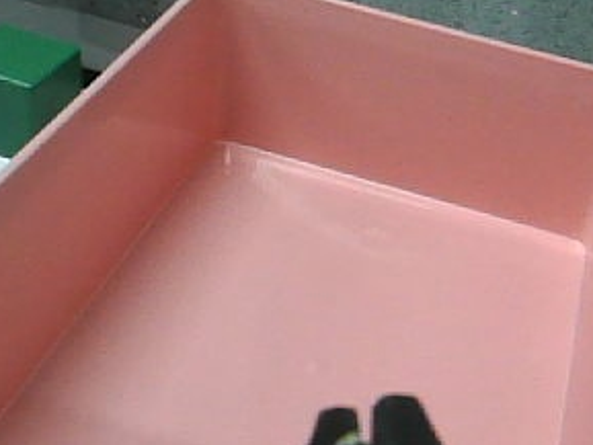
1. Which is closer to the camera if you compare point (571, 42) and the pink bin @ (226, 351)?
pink bin @ (226, 351)
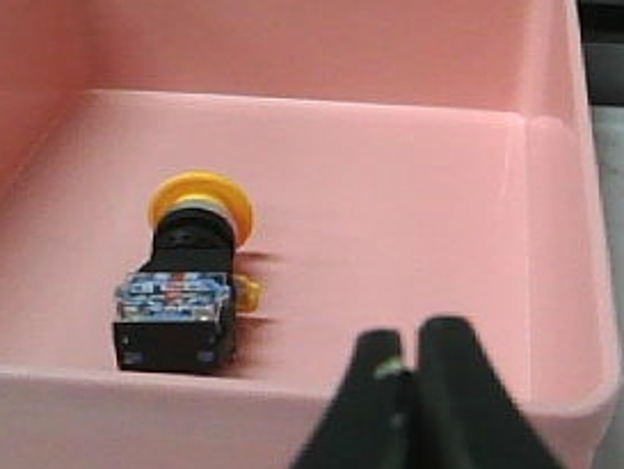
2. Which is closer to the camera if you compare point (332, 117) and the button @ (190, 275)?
button @ (190, 275)
